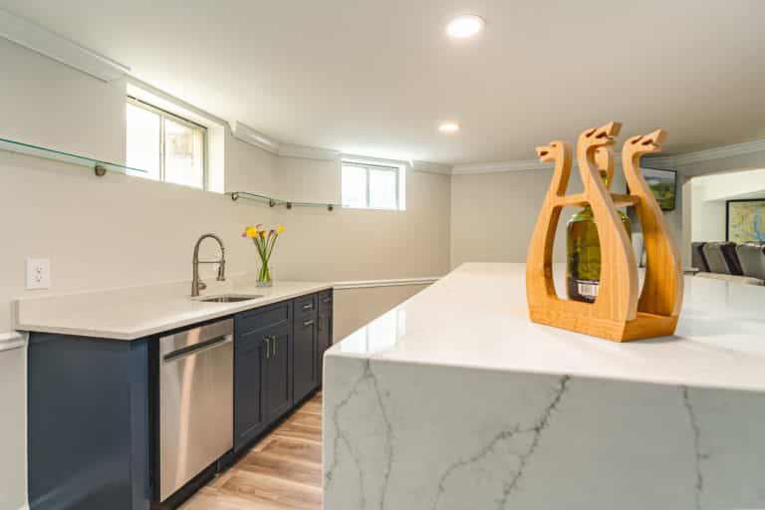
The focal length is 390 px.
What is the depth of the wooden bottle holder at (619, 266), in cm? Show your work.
Edges: (611, 122), (611, 341)
Actual size ≈ 37.1 cm
Size in the image = 341 - 122 = 219 px
Depth = focal length · actual size / size in the image = 390 · 37.1 / 219 = 66.1 cm
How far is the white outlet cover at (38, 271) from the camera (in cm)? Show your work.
Edges: (38, 257), (38, 289)
Actual size ≈ 14.5 cm
Size in the image = 289 - 257 = 32 px
Depth = focal length · actual size / size in the image = 390 · 14.5 / 32 = 176.7 cm
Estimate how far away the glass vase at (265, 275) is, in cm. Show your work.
Edges: (264, 263), (264, 287)
Actual size ≈ 20.1 cm
Size in the image = 287 - 263 = 24 px
Depth = focal length · actual size / size in the image = 390 · 20.1 / 24 = 326.6 cm
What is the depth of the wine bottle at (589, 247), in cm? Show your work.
Edges: (587, 204), (587, 302)
Actual size ≈ 18.2 cm
Size in the image = 302 - 204 = 98 px
Depth = focal length · actual size / size in the image = 390 · 18.2 / 98 = 72.4 cm
